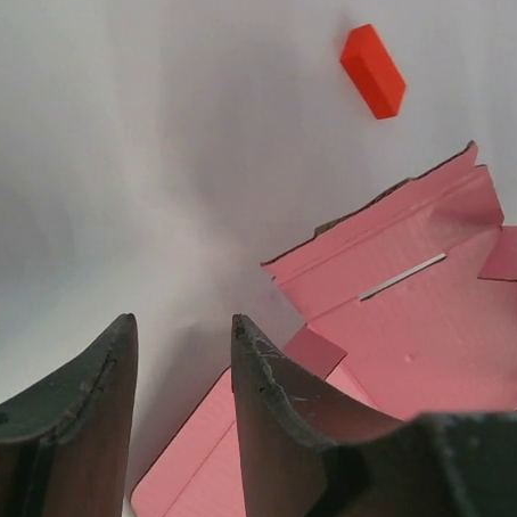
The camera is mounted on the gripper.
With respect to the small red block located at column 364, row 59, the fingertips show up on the left side of the frame.
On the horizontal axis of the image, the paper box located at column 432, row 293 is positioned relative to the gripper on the right.
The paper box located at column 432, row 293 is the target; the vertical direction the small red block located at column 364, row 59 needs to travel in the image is down.
